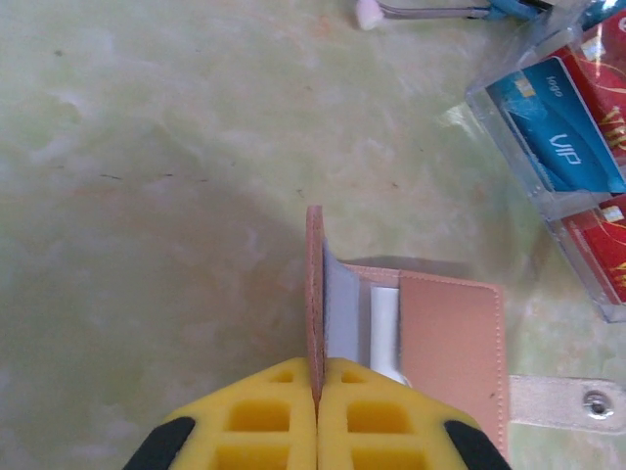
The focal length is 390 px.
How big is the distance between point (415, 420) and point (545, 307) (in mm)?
217

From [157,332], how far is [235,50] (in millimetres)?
108

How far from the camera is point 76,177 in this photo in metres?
0.11

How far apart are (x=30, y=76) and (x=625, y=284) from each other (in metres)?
0.34

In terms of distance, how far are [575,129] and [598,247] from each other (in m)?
0.10

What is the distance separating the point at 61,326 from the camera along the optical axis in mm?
105

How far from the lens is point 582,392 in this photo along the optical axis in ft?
0.44

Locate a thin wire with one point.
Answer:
(421, 12)

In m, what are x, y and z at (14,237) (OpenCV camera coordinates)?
(-0.081, 0.001, 0.102)

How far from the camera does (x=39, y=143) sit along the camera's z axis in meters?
0.11

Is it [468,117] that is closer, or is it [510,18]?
[468,117]

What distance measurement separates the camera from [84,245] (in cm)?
11.1

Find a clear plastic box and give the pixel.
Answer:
(488,107)

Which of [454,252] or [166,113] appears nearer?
[166,113]

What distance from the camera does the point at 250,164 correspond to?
5.68 inches

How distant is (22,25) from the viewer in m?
0.11

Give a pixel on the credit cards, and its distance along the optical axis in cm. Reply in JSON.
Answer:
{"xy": [554, 131], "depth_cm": 21.7}

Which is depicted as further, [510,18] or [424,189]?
[510,18]

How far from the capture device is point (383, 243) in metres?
0.17

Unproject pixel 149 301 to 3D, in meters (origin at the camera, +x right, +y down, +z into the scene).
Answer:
(-0.050, 0.020, 0.118)
